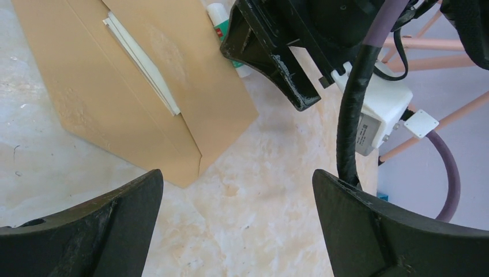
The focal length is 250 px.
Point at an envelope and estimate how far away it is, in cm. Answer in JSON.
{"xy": [112, 111], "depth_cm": 20.3}
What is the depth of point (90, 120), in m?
0.193
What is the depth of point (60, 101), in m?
0.180
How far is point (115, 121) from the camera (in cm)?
20.5
